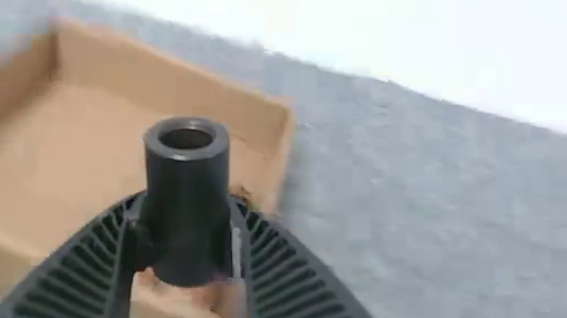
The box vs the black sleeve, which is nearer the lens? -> black sleeve
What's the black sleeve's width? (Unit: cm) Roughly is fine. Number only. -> 2
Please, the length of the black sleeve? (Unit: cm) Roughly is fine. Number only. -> 4
